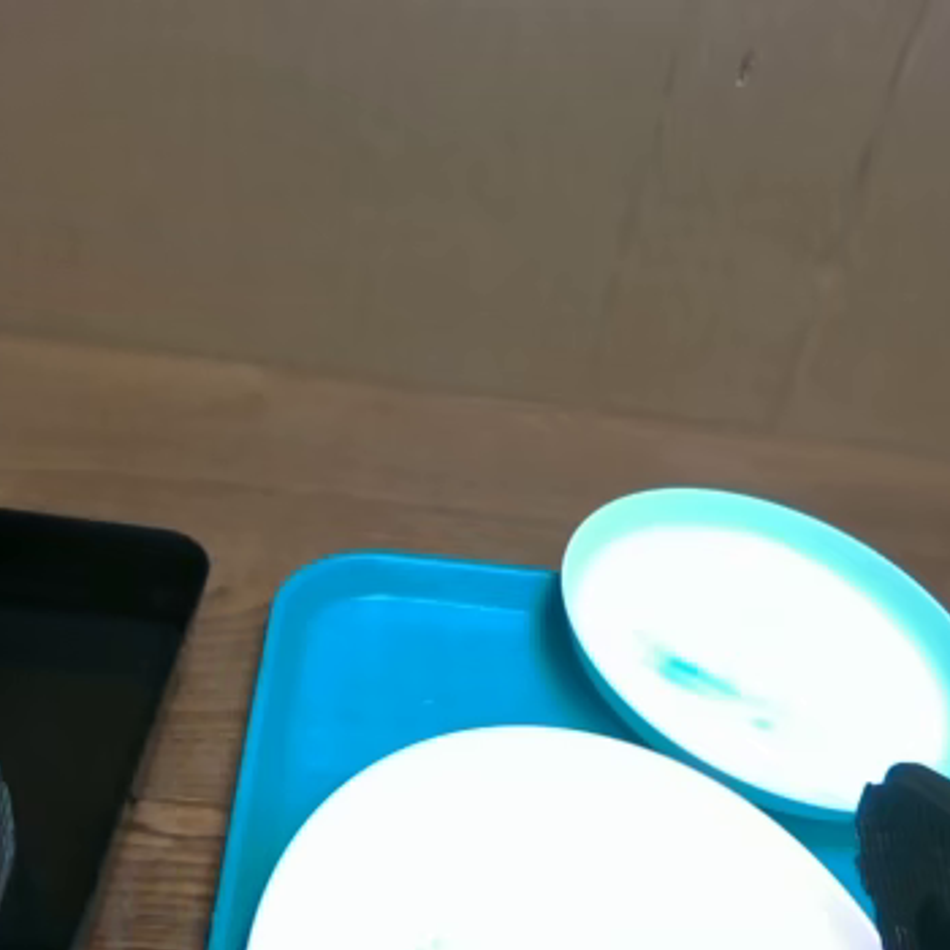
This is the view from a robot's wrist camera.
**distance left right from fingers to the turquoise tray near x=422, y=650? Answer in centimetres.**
left: 0.8 cm

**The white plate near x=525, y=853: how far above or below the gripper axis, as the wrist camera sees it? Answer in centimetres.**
down: 16.3 cm

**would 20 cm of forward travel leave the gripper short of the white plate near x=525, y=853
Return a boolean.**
false

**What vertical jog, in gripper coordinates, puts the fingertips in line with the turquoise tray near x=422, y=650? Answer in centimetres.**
down: 15.1 cm

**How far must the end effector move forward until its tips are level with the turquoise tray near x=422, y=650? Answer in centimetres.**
~23.5 cm

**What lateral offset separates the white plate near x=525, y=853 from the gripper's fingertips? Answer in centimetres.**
right: 2.9 cm

